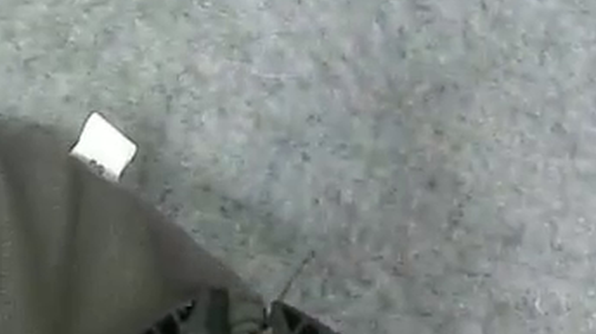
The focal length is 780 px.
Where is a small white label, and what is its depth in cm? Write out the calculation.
Position in the image: (106, 147)
Opposite edges: (82, 131), (129, 164)
Apparent size = √((129 − 82)² + (164 − 131)²) = 57 px
True size ≈ 1.4 cm
Depth = focal length × true size ÷ apparent size = 780 × 1.4 ÷ 57 = 19.2 cm
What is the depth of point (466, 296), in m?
0.224
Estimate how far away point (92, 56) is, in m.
0.195
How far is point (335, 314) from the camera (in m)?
0.208
